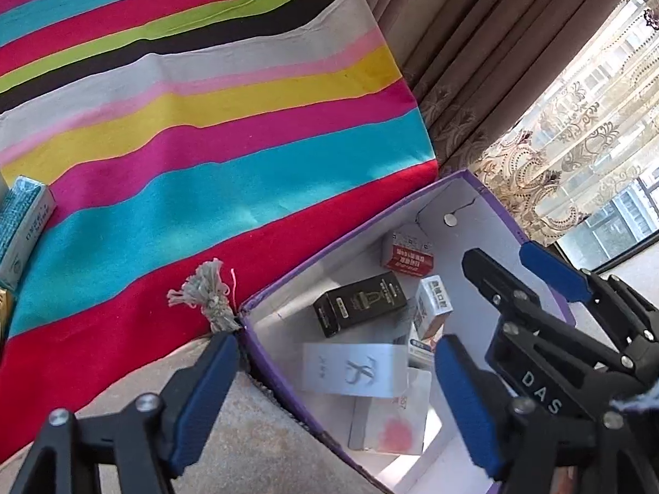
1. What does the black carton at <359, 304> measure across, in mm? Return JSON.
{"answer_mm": 39}
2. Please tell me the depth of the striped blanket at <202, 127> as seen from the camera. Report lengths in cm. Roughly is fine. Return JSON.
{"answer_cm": 25}
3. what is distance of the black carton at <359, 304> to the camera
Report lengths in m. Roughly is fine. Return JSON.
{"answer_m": 0.31}
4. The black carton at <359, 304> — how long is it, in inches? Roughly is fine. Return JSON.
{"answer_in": 4}
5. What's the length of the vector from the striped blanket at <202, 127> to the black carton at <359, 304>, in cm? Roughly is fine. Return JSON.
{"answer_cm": 21}
